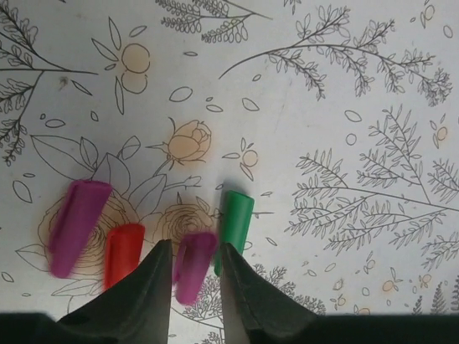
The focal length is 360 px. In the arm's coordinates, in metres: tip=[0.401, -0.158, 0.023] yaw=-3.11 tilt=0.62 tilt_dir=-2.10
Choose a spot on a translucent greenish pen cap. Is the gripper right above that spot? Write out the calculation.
Translucent greenish pen cap: pixel (237, 213)
Going straight down, the gripper lands at: (187, 235)
Gap right in the picture ~ 0.020 m
Gap up in the picture ~ 0.010 m
Picture right, in the arm's axes = (cos(yaw), sin(yaw)) = (cos(-3.11), sin(-3.11)) = (-1.000, -0.032)
Picture up, in the arm's axes = (-sin(yaw), cos(yaw)) = (0.032, -1.000)
Move = gap right * picture right + gap up * picture up = 0.020 * (-1.000, -0.032) + 0.010 * (0.032, -1.000) = (-0.020, -0.011) m
New position = tip + move = (0.401, -0.158) + (-0.020, -0.011) = (0.381, -0.169) m
Distance to move = sqrt((-0.020)**2 + (-0.011)**2) = 0.023 m
Lined up (within 0.02 m)? 0.023 >= 0.02, so no
